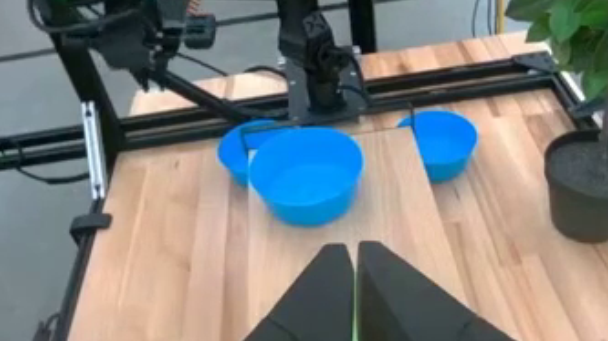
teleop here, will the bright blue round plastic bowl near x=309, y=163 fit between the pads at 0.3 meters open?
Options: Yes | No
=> Yes
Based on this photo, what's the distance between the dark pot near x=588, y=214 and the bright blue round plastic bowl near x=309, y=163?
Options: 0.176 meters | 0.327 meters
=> 0.327 meters
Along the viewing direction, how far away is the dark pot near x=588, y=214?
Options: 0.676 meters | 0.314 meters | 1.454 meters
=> 0.676 meters
